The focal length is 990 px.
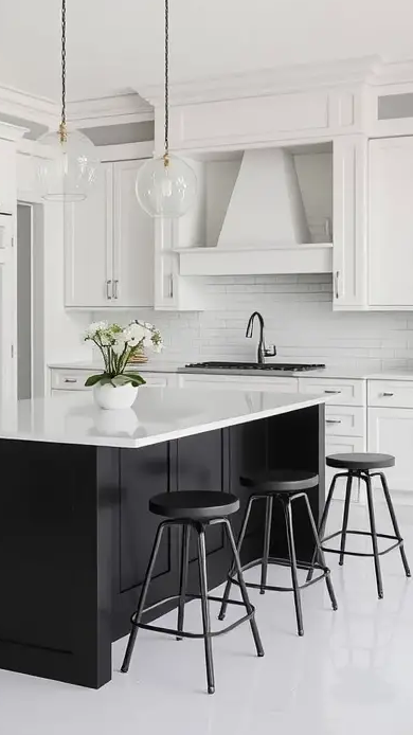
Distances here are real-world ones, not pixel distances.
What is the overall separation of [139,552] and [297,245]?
3.38 metres

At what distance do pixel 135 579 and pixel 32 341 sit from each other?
4046 millimetres

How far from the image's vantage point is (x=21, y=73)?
656cm

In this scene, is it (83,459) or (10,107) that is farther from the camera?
(10,107)

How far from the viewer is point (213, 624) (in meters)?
4.12

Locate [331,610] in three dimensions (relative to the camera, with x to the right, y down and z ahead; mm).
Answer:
(541, 1049, 4269)

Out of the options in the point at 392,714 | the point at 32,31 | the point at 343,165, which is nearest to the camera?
the point at 392,714

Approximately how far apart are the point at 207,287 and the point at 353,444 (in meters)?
1.84

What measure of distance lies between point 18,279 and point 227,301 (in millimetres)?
1632

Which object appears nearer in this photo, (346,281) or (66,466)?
(66,466)

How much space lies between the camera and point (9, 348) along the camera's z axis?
23.2 ft

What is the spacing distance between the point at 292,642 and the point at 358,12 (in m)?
3.39

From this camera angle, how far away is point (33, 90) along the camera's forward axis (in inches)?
277

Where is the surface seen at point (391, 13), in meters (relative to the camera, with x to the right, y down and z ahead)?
(1.01, -1.93, 5.39)

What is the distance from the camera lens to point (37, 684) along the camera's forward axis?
3382mm

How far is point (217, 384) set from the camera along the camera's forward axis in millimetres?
6889

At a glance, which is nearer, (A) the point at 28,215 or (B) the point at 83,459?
(B) the point at 83,459

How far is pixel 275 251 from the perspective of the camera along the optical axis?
6.88 metres

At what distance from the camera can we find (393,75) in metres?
6.50

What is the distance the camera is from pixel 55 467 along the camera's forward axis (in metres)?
3.43

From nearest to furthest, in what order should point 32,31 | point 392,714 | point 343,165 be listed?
1. point 392,714
2. point 32,31
3. point 343,165

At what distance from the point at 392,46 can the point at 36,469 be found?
389cm

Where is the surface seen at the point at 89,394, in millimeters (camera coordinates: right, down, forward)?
(-590, 136, 4963)
